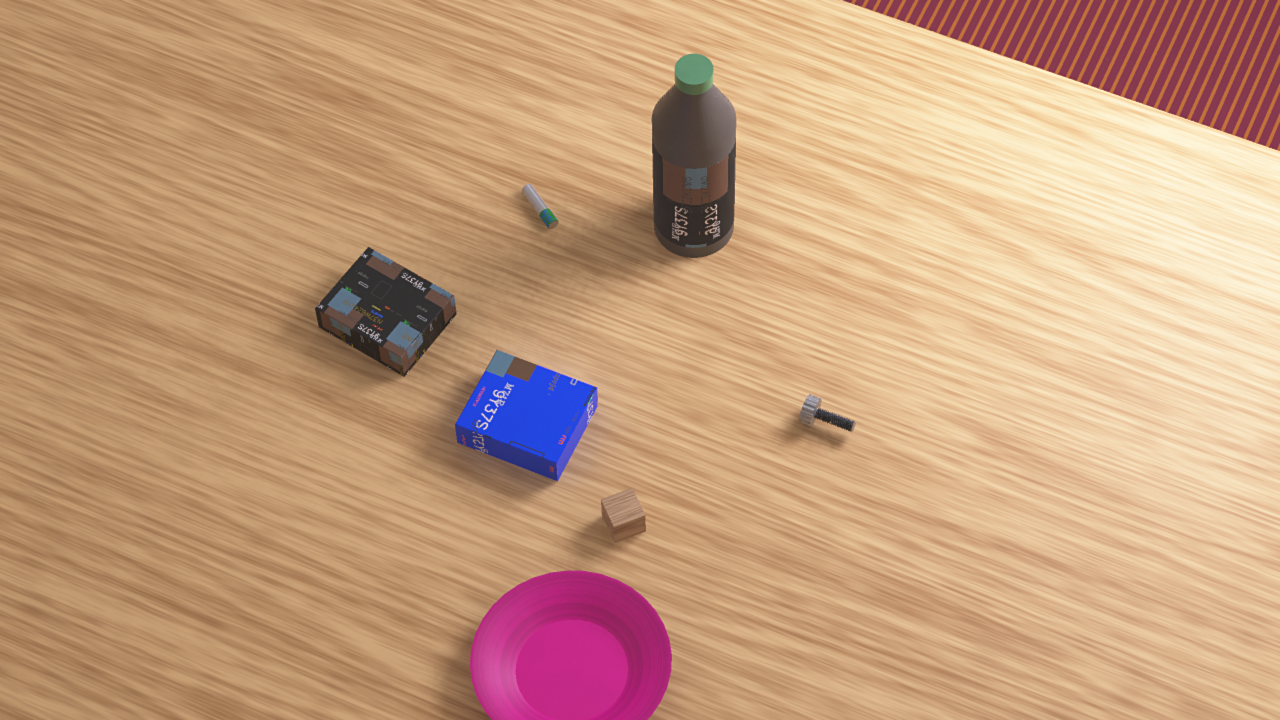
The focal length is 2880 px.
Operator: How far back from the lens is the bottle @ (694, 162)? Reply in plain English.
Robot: From the lens, the bottle @ (694, 162) is about 7.4 ft away.
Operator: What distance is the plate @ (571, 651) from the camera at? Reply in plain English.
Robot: The plate @ (571, 651) has a depth from the camera of 7.1 ft.
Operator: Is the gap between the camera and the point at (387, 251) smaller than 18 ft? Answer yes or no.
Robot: Yes.
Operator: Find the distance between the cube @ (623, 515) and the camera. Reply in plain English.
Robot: The cube @ (623, 515) lies at roughly 7.2 ft from the camera.
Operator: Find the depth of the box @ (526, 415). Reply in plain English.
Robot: The camera is separated from the box @ (526, 415) by 7.4 ft.
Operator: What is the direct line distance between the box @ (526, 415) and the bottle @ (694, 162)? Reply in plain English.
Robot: The Euclidean distance from the box @ (526, 415) to the bottle @ (694, 162) measures 0.8 ft.
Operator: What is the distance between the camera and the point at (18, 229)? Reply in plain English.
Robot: In camera coordinates, the point at (18, 229) has a depth of 7.8 ft.
